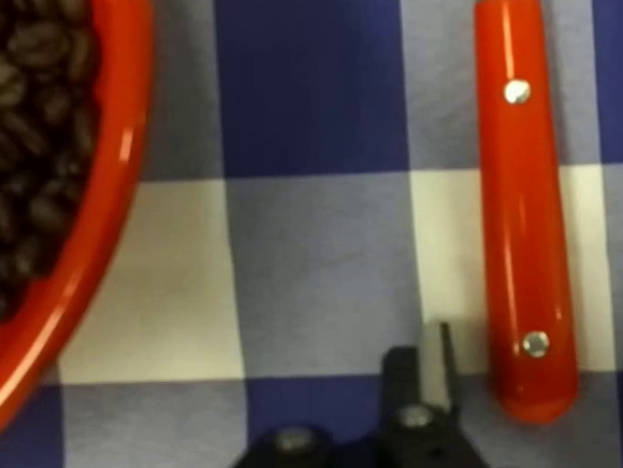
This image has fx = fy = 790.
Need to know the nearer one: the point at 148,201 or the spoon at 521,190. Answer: spoon at 521,190
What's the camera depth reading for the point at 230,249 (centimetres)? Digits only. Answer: 17.4
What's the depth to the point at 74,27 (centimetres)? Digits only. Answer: 16.8
